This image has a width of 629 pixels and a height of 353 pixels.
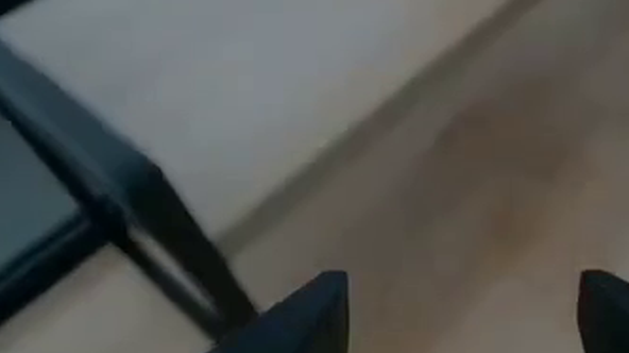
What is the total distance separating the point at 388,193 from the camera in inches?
14.44

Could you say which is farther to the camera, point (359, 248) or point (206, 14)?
point (359, 248)

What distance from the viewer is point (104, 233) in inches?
15.81

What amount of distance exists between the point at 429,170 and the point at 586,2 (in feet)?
0.677

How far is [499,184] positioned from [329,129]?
0.188 m

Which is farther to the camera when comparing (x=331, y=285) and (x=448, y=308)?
(x=448, y=308)

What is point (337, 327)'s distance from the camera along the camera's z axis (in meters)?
0.093

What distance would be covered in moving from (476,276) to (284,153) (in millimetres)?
162

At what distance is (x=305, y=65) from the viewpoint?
0.219m

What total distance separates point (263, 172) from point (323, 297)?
0.314ft

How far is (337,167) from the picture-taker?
0.193m

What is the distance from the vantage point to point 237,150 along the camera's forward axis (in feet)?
0.644

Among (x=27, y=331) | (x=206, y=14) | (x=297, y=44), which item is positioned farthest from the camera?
(x=27, y=331)

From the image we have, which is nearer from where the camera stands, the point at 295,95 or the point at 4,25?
the point at 295,95

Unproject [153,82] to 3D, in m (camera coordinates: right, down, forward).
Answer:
(-0.057, -0.034, 0.234)

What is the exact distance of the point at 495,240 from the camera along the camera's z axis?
0.321 metres

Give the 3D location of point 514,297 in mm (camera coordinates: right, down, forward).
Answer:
(100, 61, 294)

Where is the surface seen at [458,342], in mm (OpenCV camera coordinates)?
(69, 80, 286)

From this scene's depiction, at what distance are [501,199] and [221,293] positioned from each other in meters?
0.210

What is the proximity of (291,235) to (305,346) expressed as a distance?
28.7 cm

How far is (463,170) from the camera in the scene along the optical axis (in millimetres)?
363

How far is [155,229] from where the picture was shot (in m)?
0.154

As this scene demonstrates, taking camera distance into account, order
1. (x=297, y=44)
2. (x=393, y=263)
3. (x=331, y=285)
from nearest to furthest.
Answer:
1. (x=331, y=285)
2. (x=297, y=44)
3. (x=393, y=263)
